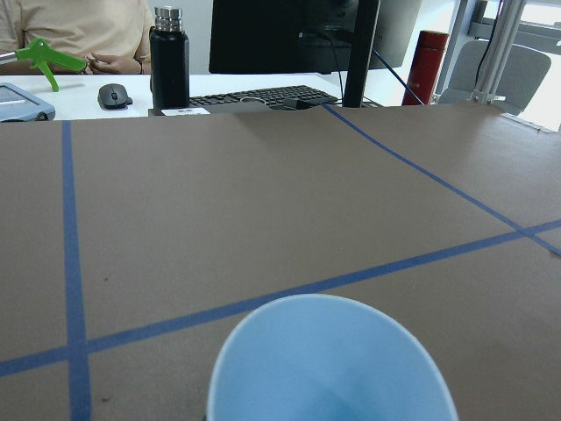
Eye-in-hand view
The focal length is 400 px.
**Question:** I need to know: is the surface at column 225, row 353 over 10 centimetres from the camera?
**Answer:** yes

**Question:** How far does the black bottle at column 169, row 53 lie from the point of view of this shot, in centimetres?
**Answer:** 73 centimetres

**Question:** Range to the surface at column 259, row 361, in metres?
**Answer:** 0.18 metres

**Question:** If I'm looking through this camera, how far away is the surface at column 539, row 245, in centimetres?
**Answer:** 38 centimetres

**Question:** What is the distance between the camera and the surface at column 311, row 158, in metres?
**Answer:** 0.51 metres

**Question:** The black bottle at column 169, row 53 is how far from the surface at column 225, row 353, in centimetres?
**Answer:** 68 centimetres

